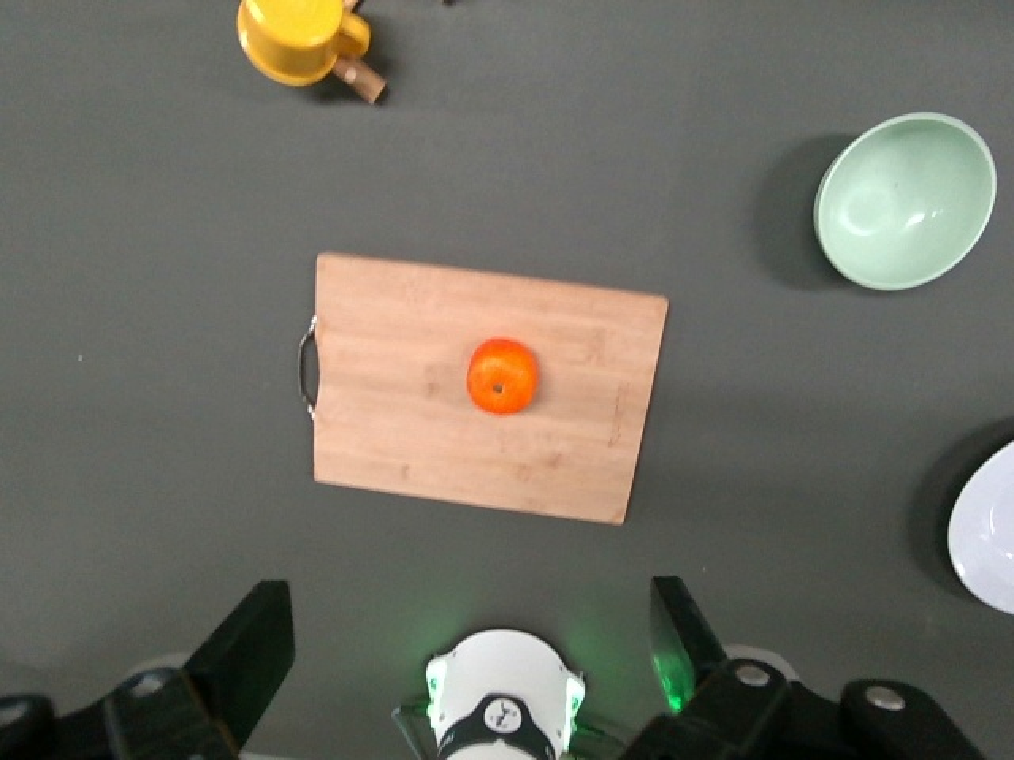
> If the image were spun half a turn in its own plane, would the yellow cup lie to the left or right of the orange at pixel (501,368)?
Right.
> Pulling the yellow cup to centre it in the picture: is the trailing edge its right or left side?
Left.
> To get rid of the part of the plate at pixel (979,534) with a single half-width crop, which side should I cut away, left or right?
Right.
> Centered and lined up on top of the orange at pixel (501,368), would the wooden cutting board at pixel (400,428) extend past both ends of it?
Yes.
> If the image is covered over from the top downward, is the orange at pixel (501,368) hidden before the yellow cup?
No.
